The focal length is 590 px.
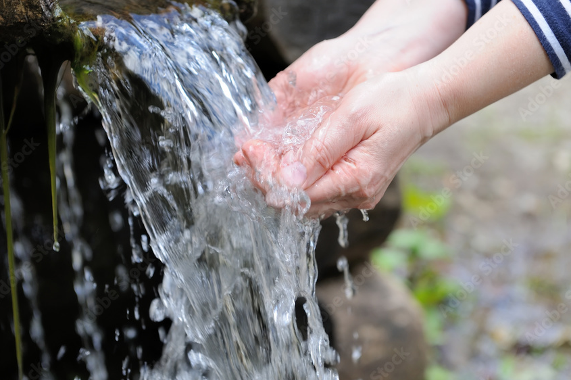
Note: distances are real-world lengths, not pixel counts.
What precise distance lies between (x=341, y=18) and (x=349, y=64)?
59 cm

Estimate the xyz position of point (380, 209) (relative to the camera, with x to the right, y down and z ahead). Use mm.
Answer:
(369, 78, 2321)

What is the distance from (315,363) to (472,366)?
135 cm

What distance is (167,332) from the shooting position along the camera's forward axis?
2.00 meters

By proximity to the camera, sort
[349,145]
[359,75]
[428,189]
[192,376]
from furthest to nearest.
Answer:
[428,189], [192,376], [359,75], [349,145]

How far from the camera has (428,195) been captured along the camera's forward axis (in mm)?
3845

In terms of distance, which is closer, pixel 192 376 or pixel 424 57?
pixel 424 57

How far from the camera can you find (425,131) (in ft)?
4.47

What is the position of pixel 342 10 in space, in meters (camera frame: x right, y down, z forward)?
(0.21, -0.65, 2.13)

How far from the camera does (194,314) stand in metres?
1.65

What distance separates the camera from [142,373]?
1958 mm

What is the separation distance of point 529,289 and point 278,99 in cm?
211

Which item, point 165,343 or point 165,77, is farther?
point 165,343

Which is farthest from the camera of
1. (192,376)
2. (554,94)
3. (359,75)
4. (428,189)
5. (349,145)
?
(554,94)

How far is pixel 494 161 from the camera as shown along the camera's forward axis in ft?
13.8

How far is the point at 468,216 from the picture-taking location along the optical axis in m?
3.74

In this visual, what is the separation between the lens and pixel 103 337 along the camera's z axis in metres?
1.90

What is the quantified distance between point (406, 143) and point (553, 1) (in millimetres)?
432

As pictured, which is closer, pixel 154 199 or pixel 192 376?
pixel 154 199

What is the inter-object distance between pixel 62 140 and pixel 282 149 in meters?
0.84

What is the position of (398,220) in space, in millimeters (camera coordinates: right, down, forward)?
(462, 126, 2435)

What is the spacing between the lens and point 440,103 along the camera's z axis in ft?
4.40

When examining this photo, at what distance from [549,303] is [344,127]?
2226 millimetres
